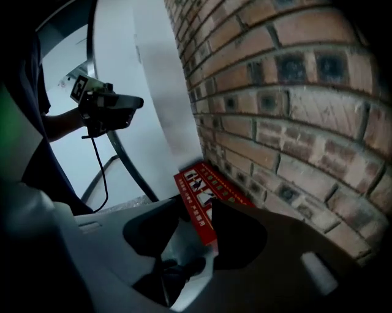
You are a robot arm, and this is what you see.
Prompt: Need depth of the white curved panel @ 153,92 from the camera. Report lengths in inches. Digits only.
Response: 14.2

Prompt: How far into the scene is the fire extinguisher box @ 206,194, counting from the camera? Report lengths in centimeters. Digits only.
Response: 35.8

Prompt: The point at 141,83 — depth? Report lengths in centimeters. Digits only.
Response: 45.5

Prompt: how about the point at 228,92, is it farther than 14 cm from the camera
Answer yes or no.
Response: yes

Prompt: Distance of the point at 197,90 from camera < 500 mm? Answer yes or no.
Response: yes

